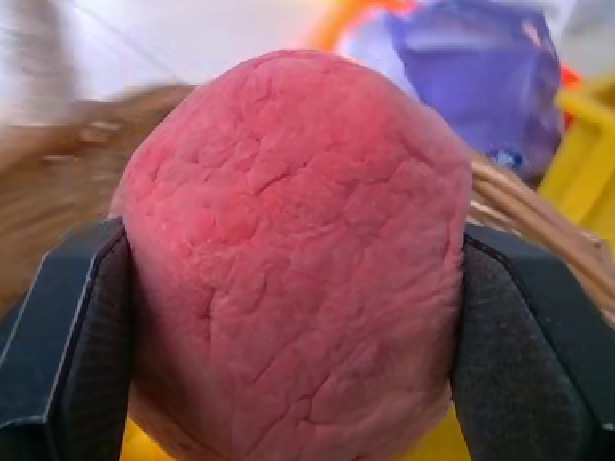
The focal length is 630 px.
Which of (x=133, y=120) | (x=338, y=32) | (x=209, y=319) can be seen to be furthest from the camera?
(x=338, y=32)

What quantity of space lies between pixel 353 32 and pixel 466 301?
0.992 ft

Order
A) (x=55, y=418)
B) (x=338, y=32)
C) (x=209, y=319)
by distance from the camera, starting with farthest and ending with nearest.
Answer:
(x=338, y=32)
(x=209, y=319)
(x=55, y=418)

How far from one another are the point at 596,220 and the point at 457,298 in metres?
0.28

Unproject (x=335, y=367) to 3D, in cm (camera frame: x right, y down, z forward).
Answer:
(0.3, 1.7, 8.2)

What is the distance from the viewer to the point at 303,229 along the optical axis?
81 millimetres

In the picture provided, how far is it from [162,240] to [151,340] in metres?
0.01

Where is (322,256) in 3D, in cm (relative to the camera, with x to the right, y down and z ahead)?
(0.2, 0.3, 8.1)

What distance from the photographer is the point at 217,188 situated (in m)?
0.08

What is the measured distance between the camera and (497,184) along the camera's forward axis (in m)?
0.20

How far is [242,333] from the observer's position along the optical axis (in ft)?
0.26

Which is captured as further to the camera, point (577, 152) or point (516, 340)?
point (577, 152)

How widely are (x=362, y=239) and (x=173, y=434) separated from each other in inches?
1.50

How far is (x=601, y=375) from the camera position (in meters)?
0.07

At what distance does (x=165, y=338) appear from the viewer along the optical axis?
8.4cm

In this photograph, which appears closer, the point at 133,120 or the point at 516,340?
the point at 516,340

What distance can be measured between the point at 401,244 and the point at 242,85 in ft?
0.10

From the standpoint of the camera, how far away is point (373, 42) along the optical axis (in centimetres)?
35.5

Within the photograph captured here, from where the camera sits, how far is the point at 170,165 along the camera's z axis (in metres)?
0.09

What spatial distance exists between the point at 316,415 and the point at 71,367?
34 mm

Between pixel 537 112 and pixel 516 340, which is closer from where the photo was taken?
pixel 516 340

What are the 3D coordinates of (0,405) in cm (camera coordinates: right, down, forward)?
(-3.0, 1.7, 5.8)

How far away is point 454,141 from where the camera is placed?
94 mm
